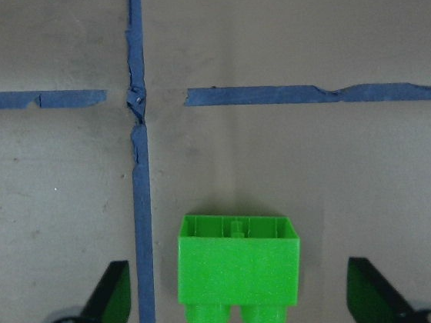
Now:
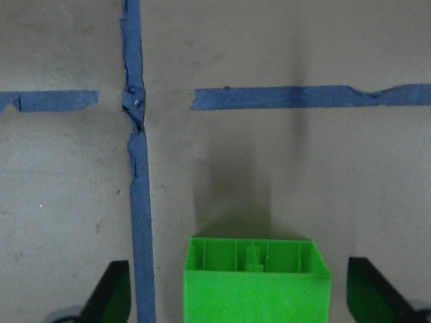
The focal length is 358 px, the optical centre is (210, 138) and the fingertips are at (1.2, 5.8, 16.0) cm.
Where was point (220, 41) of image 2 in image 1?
[208, 49]
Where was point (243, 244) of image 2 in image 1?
[228, 220]
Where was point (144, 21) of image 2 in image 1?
[145, 32]
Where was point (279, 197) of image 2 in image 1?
[258, 180]
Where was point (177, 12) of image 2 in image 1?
[173, 25]
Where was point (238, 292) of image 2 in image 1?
[223, 254]
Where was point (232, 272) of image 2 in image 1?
[219, 238]
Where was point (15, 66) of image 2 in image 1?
[37, 70]
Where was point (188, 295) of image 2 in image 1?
[181, 259]
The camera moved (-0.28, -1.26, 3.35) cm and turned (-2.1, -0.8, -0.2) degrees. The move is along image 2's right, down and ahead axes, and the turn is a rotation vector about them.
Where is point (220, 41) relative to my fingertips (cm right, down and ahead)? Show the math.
Same point in image 1: (208, 49)
Lens distortion: small
With the camera's turn undone = (208, 49) rotated by (2.1, 0.8, 0.2) degrees = (213, 35)
Disparity in x = 213 − 220 = -7 px, too small to triangulate
Depth by eye ≈ 16.6 cm
Right of the camera = (x − centre x) × depth ÷ focal length = (220 − 210) × 16.6 ÷ 358 = 0.5 cm
Down from the camera = (y − centre y) × depth ÷ focal length = (41 − 138) × 16.6 ÷ 358 = -4.5 cm
From the fingertips = (right, down, depth) − fingertips = (0.5, -4.5, 16.6) − (1.2, 5.8, 16.0) = (-0.7, -10.3, 0.6) cm
If I closed now, would that point be between the fingertips? no
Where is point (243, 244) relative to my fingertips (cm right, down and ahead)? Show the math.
Same point in image 1: (228, 220)
Lens distortion: small
With the camera's turn undone = (228, 220) rotated by (2.1, 0.8, 0.2) degrees = (233, 206)
Disparity in y = 206 − 244 = -38 px
Pixels from centre = 206 − 138 = 68 px
Depth = (focal length × move down − pixels from centre × move ahead) ÷ disparity = (358 × (-1.26) − 68 × 3.35) ÷ (-38) = (-451.08 − 227.8) ÷ (-38) = -678.88 ÷ (-38) = 17.9 cm
Right of the camera = (x − centre x) × depth ÷ focal length = (243 − 210) × 17.9 ÷ 358 = 1.6 cm
Down from the camera = (y − centre y) × depth ÷ focal length = (244 − 138) × 17.9 ÷ 358 = 5.3 cm
From the fingertips = (right, down, depth) − fingertips = (1.6, 5.3, 17.9) − (1.2, 5.8, 16.0) = (0.4, -0.5, 1.9) cm
If I closed now, would that point be between the fingertips? no
